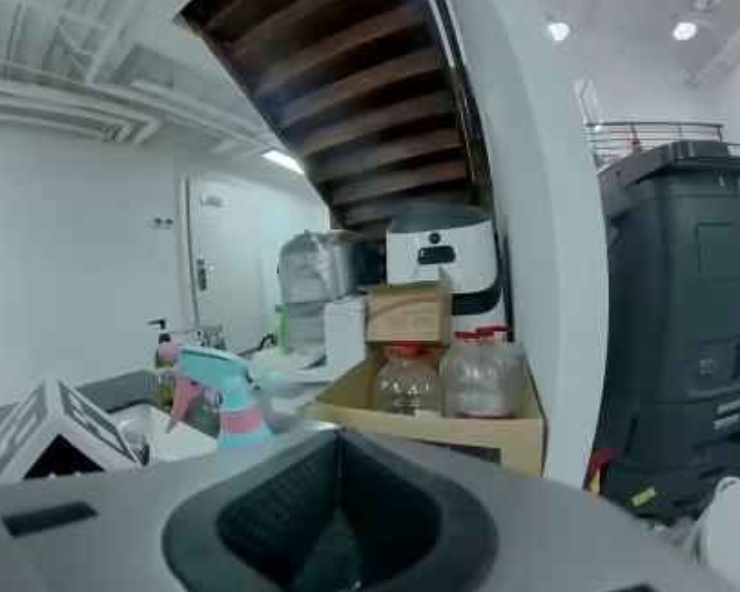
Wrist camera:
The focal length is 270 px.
In this image, is the point at <387, 77> over 0.8 metres away from the camera? Write 1 for yes and 0 for no. Answer: 1
In this image, is the point at <503, 401> over 1.1 metres away from the camera? Write 1 for yes and 0 for no. Answer: 0
In this image, is the point at <438, 179> over 3.3 metres away from the camera? Write 1 for yes and 0 for no. Answer: 0
In this image, is the point at <259, 237> over 2 metres away from the camera? Write 1 for yes and 0 for no. Answer: 1
In this image, is the point at <321, 188> over 5 metres away from the camera? Write 1 for yes and 0 for no. Answer: 0
